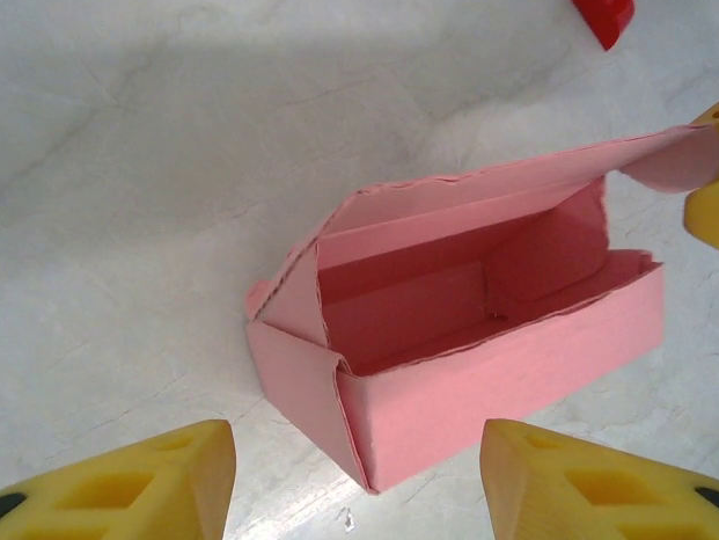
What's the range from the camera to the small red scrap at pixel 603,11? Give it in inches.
13.5 inches, roughly.

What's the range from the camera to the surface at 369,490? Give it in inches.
5.2 inches, roughly.

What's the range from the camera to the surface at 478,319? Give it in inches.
10.9 inches, roughly.

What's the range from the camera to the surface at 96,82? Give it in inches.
7.9 inches, roughly.

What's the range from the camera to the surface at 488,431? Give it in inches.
3.5 inches, roughly.

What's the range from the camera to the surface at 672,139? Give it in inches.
7.2 inches, roughly.

